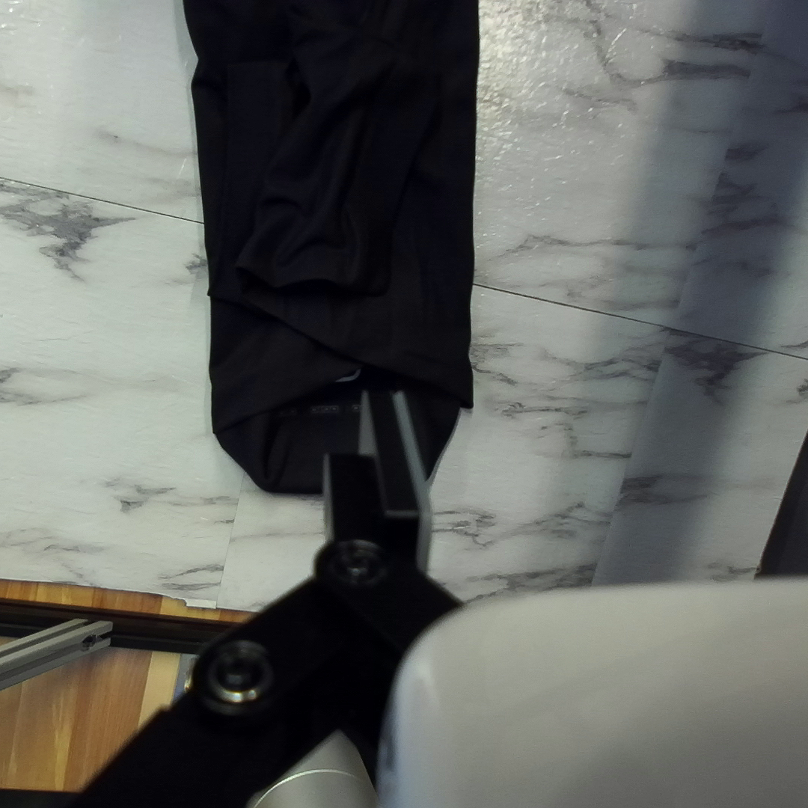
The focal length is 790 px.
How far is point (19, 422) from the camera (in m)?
0.54
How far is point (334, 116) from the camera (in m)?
0.49
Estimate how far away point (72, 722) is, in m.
0.60
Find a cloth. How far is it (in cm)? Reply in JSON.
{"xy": [333, 85], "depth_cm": 48.0}
